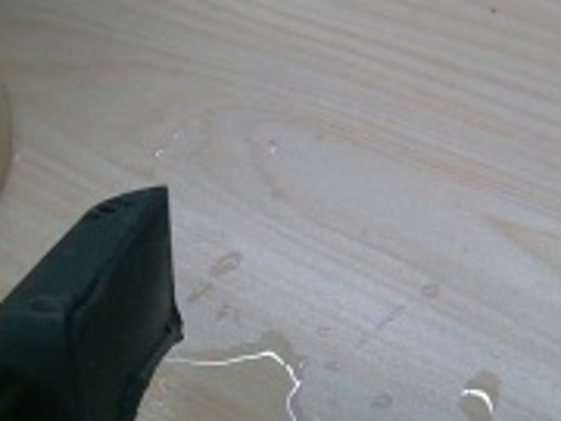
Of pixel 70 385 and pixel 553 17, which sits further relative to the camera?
pixel 553 17

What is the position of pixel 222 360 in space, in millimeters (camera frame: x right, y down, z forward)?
(-12, 32, 149)

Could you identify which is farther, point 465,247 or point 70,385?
point 465,247

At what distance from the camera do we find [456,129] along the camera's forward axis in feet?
0.62

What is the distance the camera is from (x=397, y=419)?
140mm

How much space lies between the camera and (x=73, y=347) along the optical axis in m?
0.07

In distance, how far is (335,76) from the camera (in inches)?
7.92

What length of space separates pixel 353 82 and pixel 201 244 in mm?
70

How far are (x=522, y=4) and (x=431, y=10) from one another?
32 mm

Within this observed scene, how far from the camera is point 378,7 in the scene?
0.724 feet

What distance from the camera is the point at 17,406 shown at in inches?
2.71

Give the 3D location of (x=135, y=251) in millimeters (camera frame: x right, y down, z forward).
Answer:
(-17, 5, 85)

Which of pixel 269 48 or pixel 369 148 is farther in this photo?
pixel 269 48

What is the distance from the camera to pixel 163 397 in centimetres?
14.4

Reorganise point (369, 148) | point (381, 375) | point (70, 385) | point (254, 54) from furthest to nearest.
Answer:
point (254, 54) → point (369, 148) → point (381, 375) → point (70, 385)

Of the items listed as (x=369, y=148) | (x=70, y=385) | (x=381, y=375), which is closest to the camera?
(x=70, y=385)

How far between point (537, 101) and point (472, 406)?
0.10m

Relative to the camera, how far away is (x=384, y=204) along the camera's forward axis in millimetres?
173

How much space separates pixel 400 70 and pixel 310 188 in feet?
0.18

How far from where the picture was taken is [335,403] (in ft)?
0.47

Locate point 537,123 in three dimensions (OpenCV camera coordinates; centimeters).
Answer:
(7.4, -2.5, 18.9)

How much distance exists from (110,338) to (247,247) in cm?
8.9
